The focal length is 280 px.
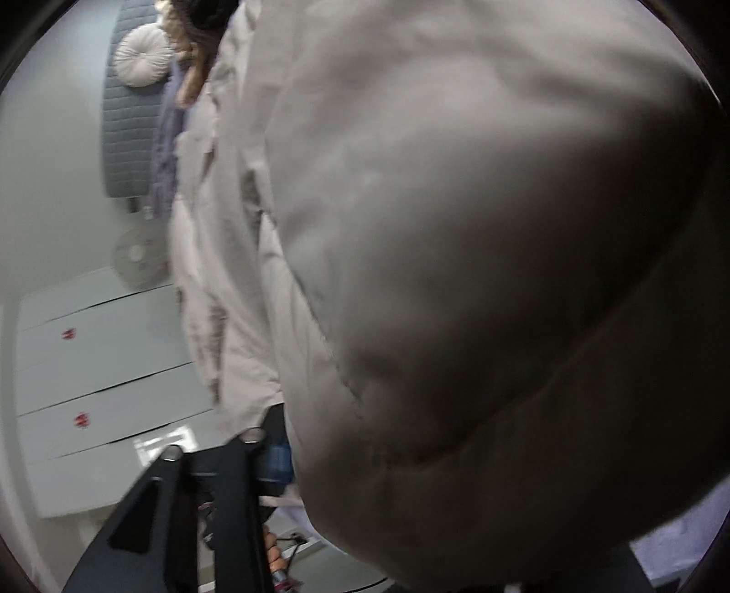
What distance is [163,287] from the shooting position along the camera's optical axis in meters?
1.781

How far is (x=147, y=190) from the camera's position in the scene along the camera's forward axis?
1255mm

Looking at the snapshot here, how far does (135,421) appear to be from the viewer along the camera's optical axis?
1.313 m

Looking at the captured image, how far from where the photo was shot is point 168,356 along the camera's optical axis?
163.4 cm

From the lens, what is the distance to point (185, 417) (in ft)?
5.027

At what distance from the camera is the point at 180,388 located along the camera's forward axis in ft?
5.256

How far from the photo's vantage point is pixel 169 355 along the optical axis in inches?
64.62

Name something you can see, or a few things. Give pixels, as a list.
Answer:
- headboard [132,137]
- round cushion [142,55]

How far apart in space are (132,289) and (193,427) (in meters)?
1.124

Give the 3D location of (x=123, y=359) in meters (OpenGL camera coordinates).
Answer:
(-1.711, -0.373, -1.449)

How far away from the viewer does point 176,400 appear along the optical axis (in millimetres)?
1550

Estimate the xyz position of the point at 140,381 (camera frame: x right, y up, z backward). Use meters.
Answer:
(-1.547, -0.514, -1.458)
